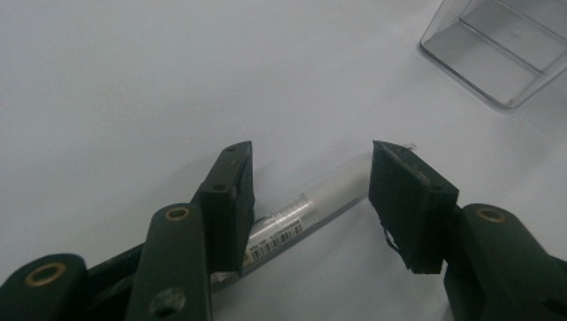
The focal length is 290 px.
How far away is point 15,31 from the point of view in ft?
0.46

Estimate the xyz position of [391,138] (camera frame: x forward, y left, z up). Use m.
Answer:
(0.128, -0.047, 0.010)

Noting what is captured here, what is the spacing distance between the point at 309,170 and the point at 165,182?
2.18 inches

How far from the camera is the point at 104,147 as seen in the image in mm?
113

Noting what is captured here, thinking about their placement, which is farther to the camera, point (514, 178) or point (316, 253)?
point (514, 178)

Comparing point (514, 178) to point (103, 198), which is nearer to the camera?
point (103, 198)

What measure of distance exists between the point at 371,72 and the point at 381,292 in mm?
103

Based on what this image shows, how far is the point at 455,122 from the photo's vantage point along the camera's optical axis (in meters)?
0.14

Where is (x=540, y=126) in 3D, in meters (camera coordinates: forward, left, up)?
(0.140, -0.125, 0.017)

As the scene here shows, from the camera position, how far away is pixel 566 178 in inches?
4.95

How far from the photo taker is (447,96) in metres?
0.14

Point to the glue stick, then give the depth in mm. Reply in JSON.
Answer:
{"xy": [314, 201], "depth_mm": 102}

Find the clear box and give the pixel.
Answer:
(499, 46)

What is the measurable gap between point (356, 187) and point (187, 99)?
81mm

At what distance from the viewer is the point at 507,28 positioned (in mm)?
175

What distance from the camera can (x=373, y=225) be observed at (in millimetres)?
107

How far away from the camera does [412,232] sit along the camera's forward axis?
0.07m

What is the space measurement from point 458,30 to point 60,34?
0.21 meters
